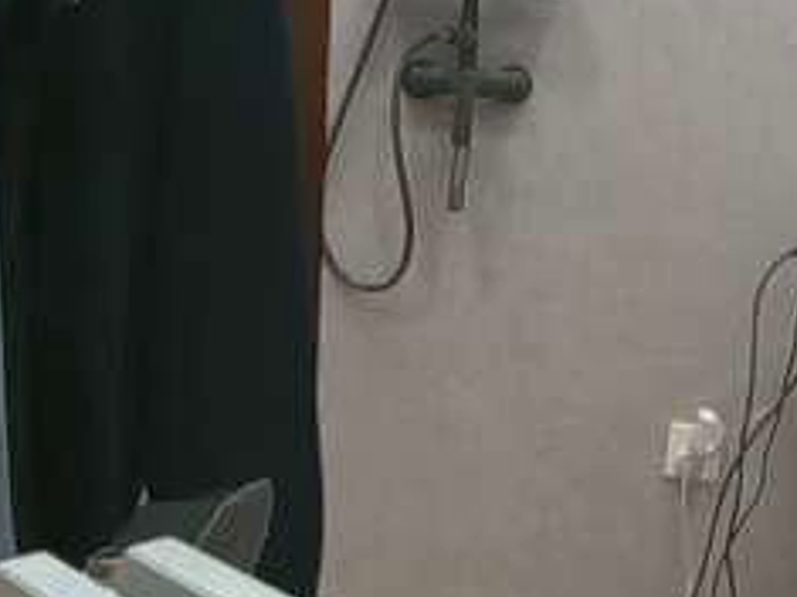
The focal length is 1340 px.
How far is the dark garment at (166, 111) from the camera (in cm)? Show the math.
Real span ≈ 14.7 cm
Edge pixels: (45, 111), (293, 111)
Apparent span = 293 - 45 = 248 px
Depth = focal length · real span / apparent span = 1340 · 14.7 / 248 = 79.4 cm
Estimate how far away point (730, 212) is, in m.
1.986
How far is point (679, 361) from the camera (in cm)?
201.2
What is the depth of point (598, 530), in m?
2.043
